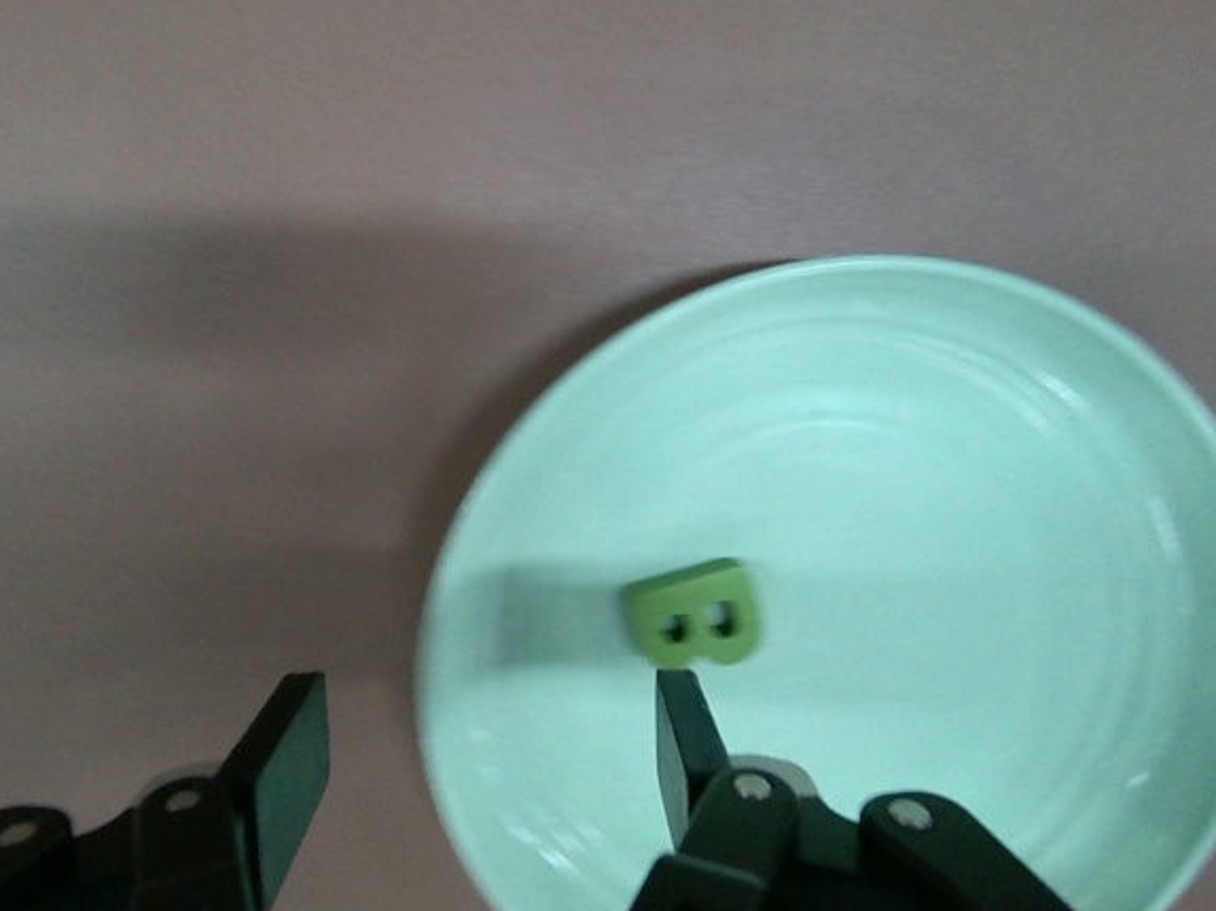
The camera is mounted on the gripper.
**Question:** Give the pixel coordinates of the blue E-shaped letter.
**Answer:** I can't tell, because I don't see any blue E-shaped letter.

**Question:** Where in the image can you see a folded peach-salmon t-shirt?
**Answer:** The camera can't see the folded peach-salmon t-shirt from here.

